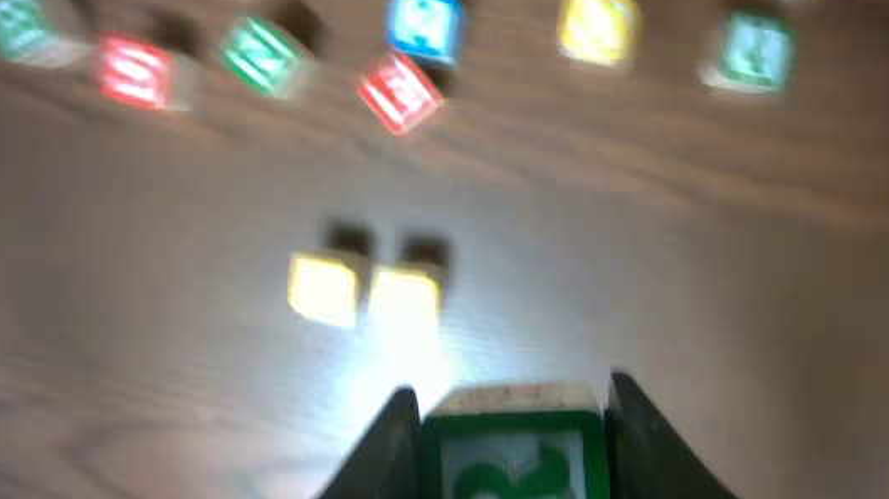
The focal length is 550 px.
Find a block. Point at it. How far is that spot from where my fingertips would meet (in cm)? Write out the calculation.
Where the fingertips would meet: at (495, 422), depth ≈ 9.5 cm
Block: at (399, 93), depth ≈ 27.4 cm
Ahead = object depth - fingertip depth = 27.4 - 9.5 = 17.9 cm
Right of the fingertips ≈ -4.9 cm
Down from the fingertips ≈ -10.0 cm
Straight-line distance = sqrt(ahead^2 + right^2 + down^2) = sqrt(17.9^2 + (-4.9)^2 + (-10.0)^2) = 21.1 cm
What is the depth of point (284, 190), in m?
0.32
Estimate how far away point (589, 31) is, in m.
0.27
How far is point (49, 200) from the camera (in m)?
0.32
